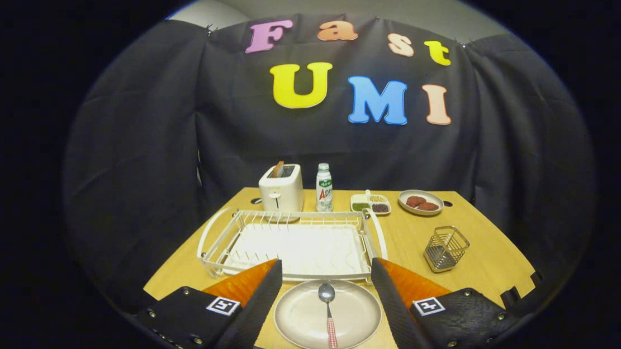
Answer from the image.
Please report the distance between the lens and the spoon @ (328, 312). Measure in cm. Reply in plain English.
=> Looking through the camera, the spoon @ (328, 312) is about 25.4 cm away.
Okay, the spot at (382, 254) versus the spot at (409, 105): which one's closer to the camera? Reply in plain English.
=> Between the spot at (382, 254) and the spot at (409, 105), the lens is nearest to the spot at (382, 254).
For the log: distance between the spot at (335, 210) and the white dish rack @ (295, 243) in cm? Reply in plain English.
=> A string stretched from the spot at (335, 210) to the white dish rack @ (295, 243) would measure 27.1 cm.
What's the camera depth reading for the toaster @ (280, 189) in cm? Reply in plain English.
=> The z-distance from the camera to the toaster @ (280, 189) is 53.1 cm.
